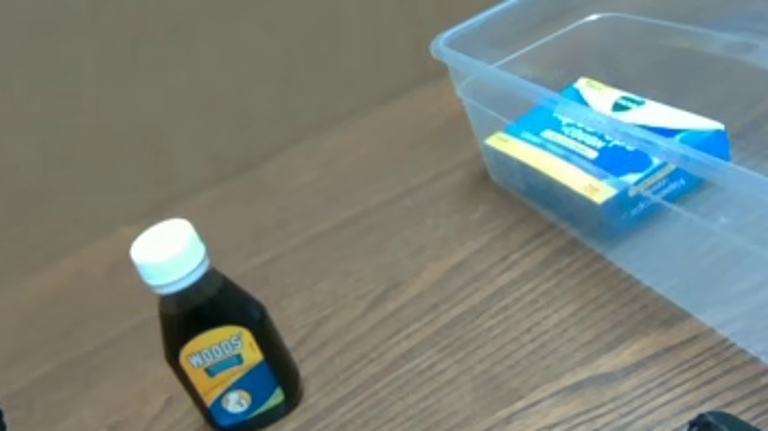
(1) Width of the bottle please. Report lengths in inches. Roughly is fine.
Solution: 2 in.
